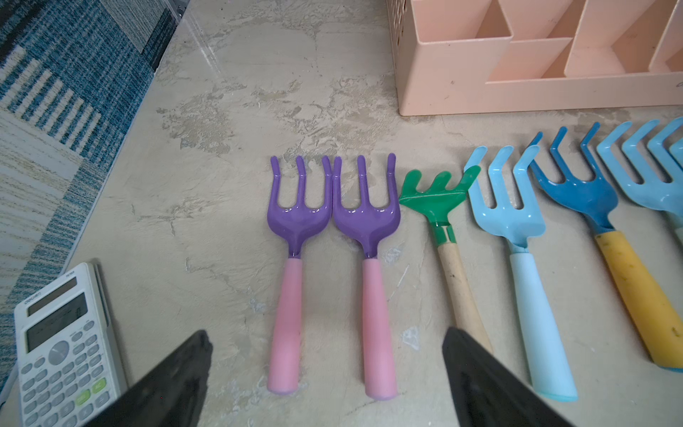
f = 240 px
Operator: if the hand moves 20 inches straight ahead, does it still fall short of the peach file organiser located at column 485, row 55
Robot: no
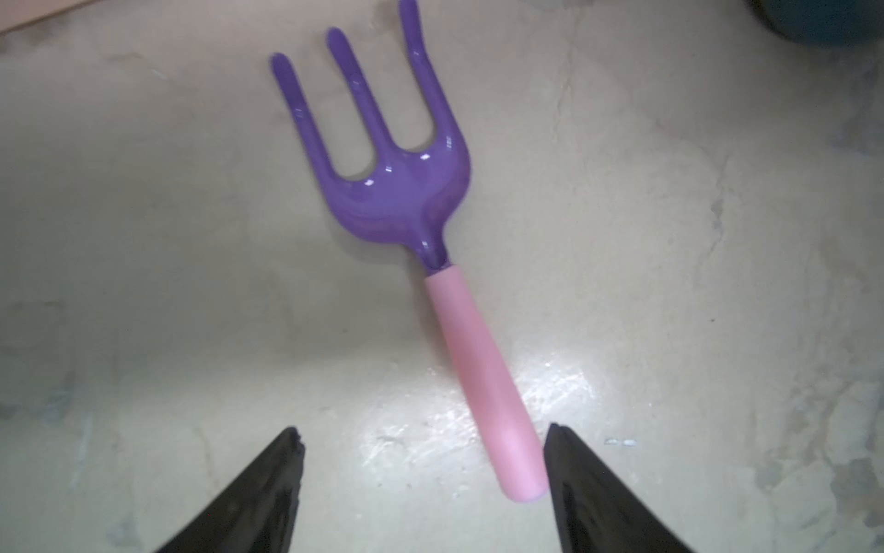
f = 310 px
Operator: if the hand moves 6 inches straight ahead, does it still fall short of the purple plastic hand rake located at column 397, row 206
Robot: no
